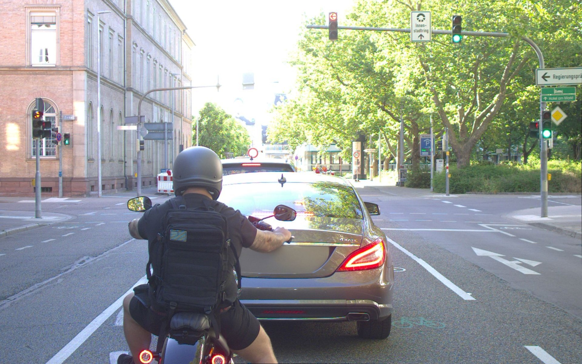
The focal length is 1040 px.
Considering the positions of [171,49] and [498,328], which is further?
[171,49]

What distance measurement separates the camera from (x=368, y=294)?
7.88 meters

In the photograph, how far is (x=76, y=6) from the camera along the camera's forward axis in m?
48.3

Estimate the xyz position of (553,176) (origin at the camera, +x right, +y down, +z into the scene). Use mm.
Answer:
(12866, -90, 50426)

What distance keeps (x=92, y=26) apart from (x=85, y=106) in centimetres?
368

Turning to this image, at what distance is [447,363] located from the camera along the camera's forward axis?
319 inches

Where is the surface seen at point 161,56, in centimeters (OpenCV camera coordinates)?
(-871, -826, 7108)

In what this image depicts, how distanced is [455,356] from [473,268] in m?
7.30

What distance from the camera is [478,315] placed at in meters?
10.6

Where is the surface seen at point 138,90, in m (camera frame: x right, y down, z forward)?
(-8.77, -5.07, 60.70)

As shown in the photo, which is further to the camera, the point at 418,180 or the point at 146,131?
the point at 418,180

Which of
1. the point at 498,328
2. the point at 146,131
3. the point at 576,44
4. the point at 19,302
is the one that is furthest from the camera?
the point at 146,131

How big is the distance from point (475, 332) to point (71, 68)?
41.0 metres

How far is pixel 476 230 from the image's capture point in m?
25.0

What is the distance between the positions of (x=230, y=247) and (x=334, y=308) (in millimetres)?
3077

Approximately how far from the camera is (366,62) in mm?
70008

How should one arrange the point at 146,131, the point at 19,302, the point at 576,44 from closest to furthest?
the point at 19,302 < the point at 576,44 < the point at 146,131

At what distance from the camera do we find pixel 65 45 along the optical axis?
48.9 metres

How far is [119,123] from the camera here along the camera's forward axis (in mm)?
56382

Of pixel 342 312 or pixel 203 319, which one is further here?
pixel 342 312

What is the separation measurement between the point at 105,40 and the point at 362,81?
25024 mm

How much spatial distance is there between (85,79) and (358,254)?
4179cm

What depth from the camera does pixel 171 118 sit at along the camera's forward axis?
3000 inches
